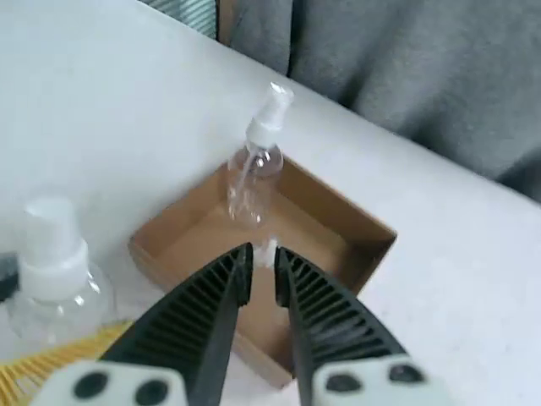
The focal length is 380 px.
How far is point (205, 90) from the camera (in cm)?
47.7
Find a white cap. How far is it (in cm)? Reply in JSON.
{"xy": [267, 123], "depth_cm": 27.5}
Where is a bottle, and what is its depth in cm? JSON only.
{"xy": [254, 168], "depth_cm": 31.2}
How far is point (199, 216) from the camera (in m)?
0.370
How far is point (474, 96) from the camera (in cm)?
41.2
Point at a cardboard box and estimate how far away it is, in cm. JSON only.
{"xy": [314, 222], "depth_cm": 39.9}
